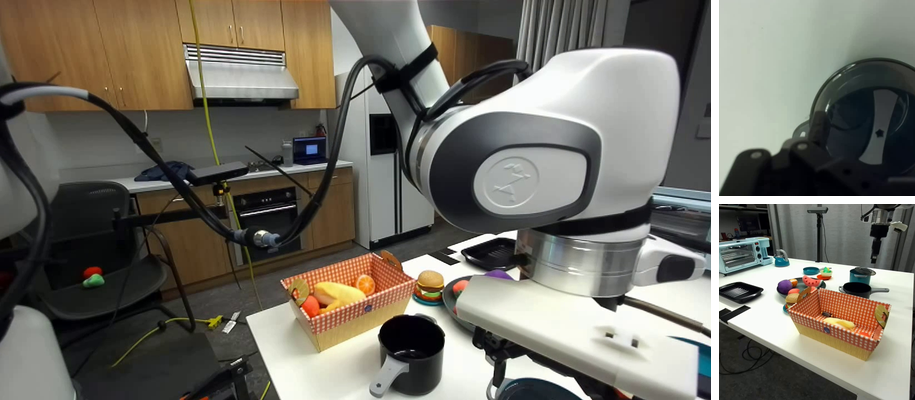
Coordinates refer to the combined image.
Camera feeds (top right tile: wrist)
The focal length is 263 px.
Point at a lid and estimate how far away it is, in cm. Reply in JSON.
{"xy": [880, 114], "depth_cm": 20.5}
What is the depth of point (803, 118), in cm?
31.1
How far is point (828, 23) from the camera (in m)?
0.271
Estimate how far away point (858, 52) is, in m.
0.282
